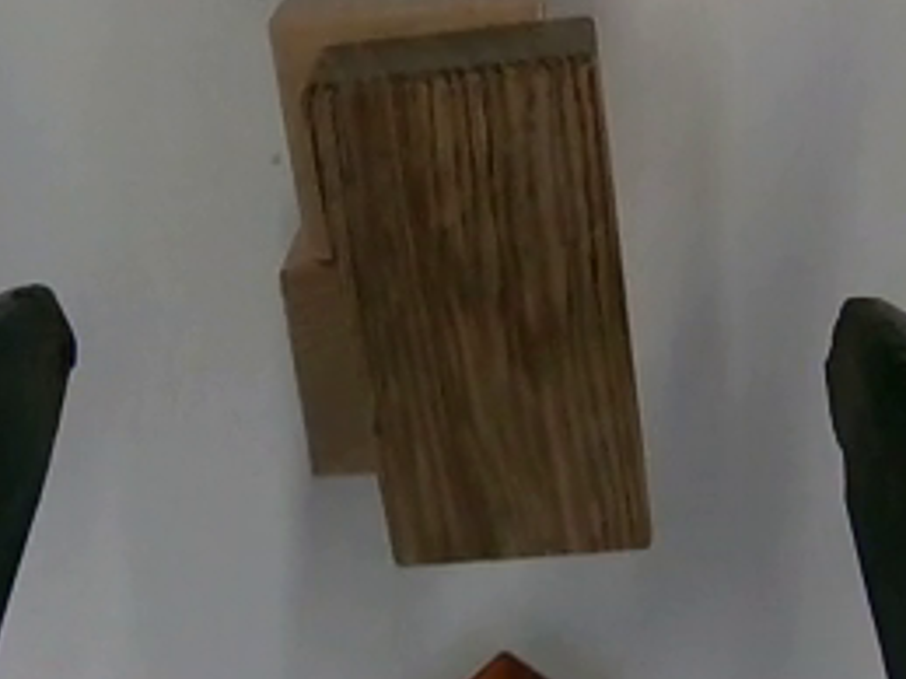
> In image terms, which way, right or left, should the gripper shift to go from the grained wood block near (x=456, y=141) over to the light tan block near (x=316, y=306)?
left
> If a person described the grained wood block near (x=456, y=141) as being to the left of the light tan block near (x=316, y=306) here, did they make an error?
yes
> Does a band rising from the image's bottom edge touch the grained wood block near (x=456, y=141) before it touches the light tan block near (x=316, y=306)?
no
